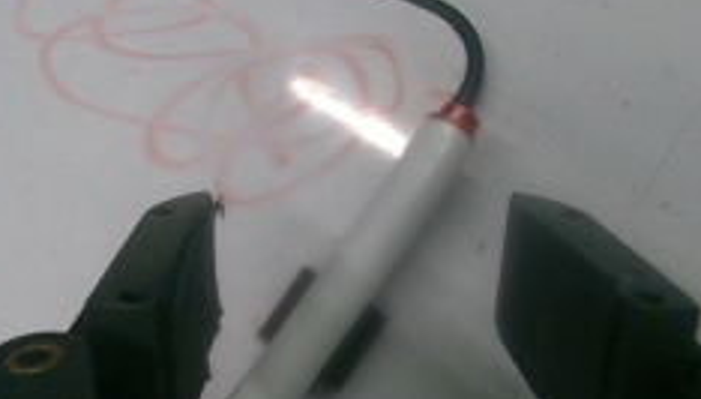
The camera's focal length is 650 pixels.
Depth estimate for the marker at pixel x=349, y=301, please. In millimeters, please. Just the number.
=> 117
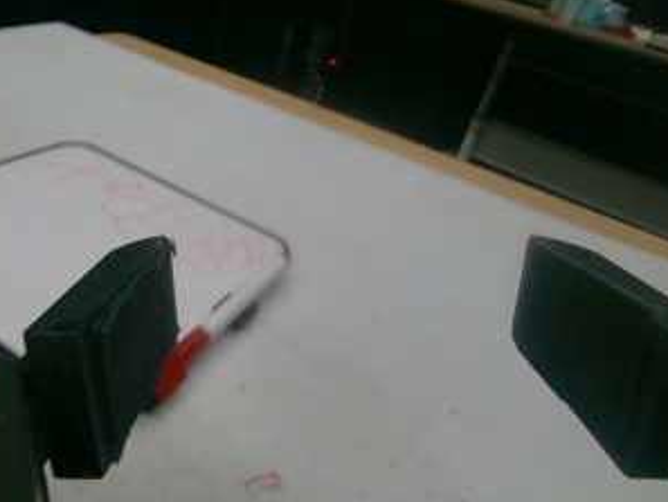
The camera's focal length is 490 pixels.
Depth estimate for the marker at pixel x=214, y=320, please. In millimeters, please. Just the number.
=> 236
